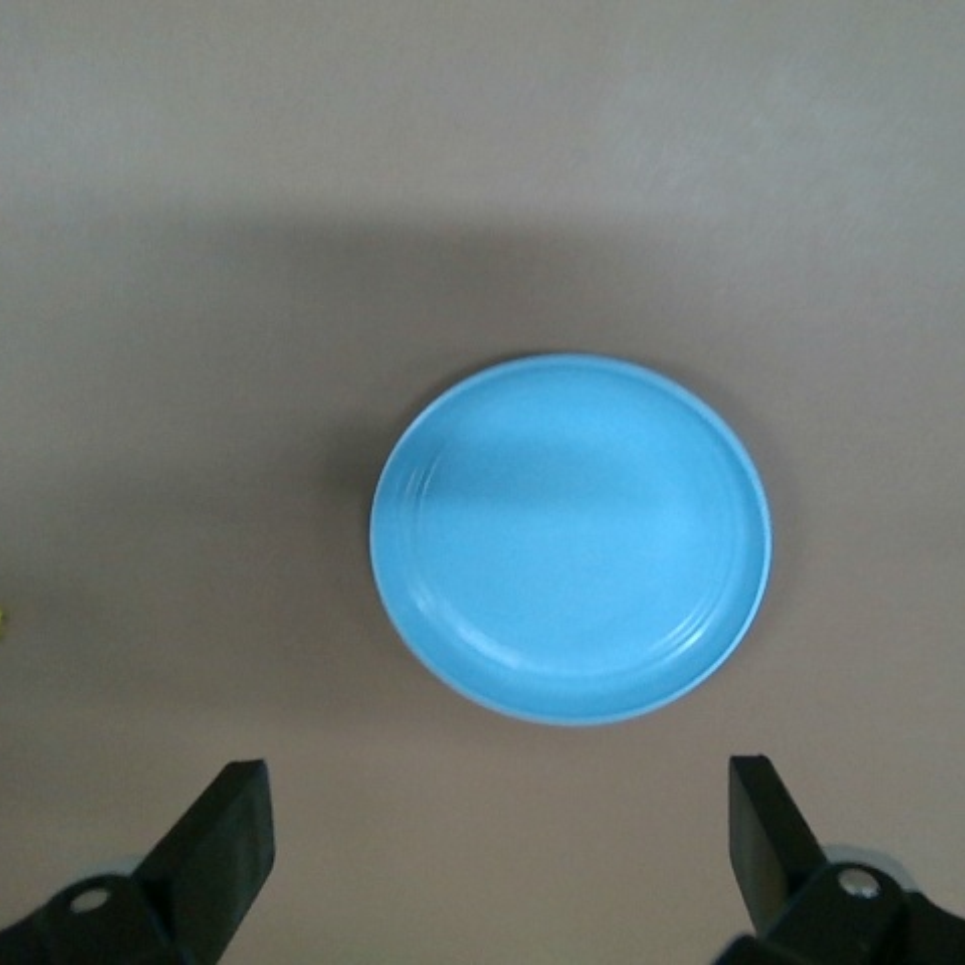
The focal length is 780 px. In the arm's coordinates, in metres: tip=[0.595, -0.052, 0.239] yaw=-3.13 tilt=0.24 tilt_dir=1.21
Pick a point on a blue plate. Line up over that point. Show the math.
Blue plate: at (573, 533)
Where the gripper would land: (567, 450)
Offset right in the picture ≈ 0.003 m
Offset up in the picture ≈ -0.044 m
Picture right, in the arm's axes = (cos(yaw), sin(yaw)) = (cos(-3.13), sin(-3.13)) = (-1.000, -0.012)
Picture up, in the arm's axes = (-sin(yaw), cos(yaw)) = (0.012, -1.000)
Move = offset right × picture right + offset up × picture up = 0.003 × (-1.000, -0.012) + (-0.044) × (0.012, -1.000) = (-0.004, 0.044) m
Target = tip + move = (0.595, -0.052) + (-0.004, 0.044) = (0.591, -0.008) m
Length of the move = √((-0.004)² + 0.044²) = 0.044 m
Lined up already (within 0.02 m)? 0.044 ≥ 0.02, so no
